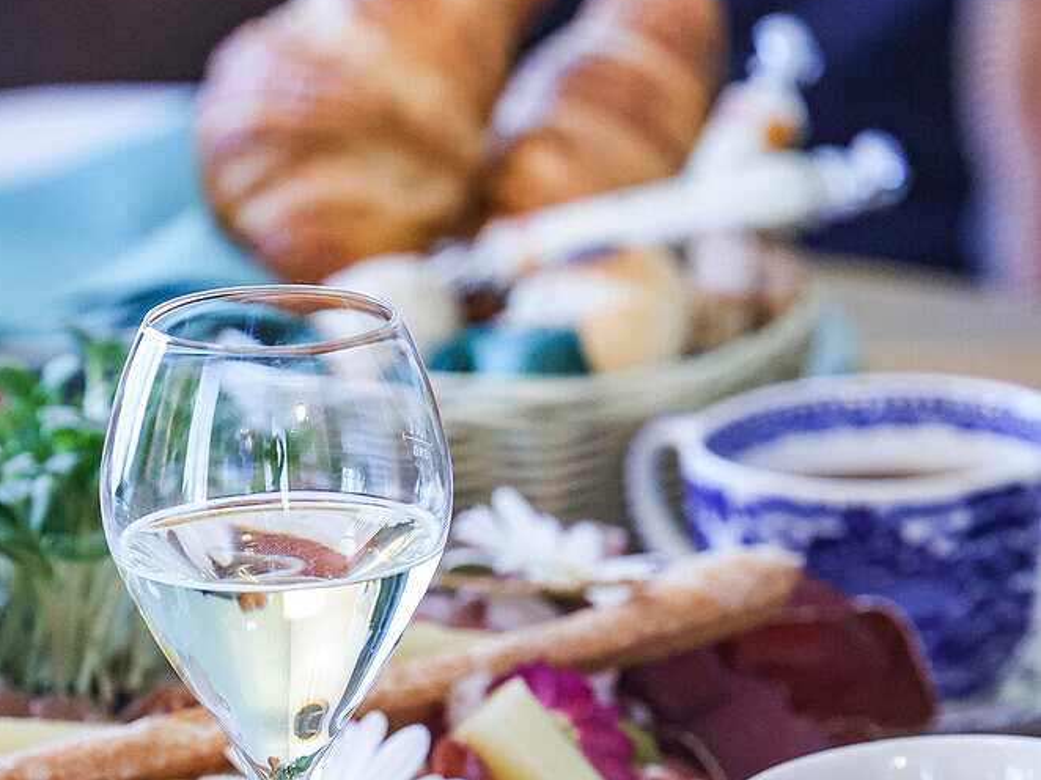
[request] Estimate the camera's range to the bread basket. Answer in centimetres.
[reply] Around 99.2 cm.
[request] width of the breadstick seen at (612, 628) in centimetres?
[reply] roughly 1.5 cm
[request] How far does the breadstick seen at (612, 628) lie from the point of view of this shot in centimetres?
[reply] Its depth is about 74.3 cm.
